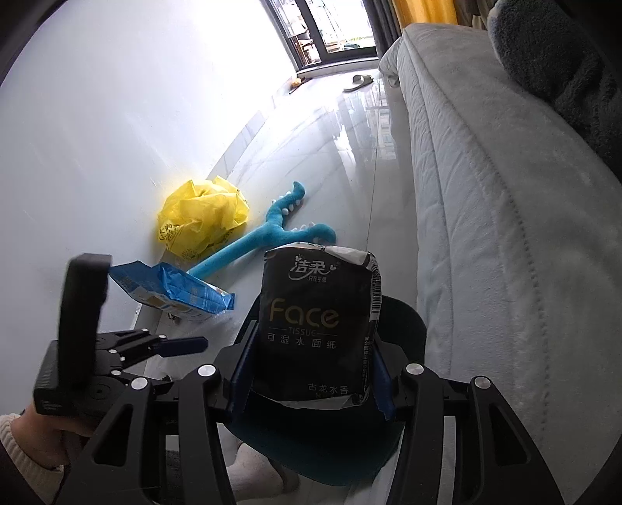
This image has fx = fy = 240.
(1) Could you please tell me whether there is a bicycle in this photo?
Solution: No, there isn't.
(2) Could you estimate how far the black tissue pack seen at (316, 326) is from the camera, in cm? Digits only.
Solution: 9.9
(3) Let me know the depth of the spot at (410, 265). Report lengths in cm. Digits only.
Solution: 55.0
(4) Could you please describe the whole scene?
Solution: A black gripper is holding a packet of face tissues above a dark container in a narrow space between a white wall and a grey fabric-covered piece of furniture. On the shiny tiled floor are a crumpled bag, a blue packet and a blue object with a forked end. A glass door or window lets in light at the far end.
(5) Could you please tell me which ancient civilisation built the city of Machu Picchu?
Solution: Machu Picchu was built by the Inca civilisation.
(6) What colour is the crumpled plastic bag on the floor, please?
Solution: It is yellow.
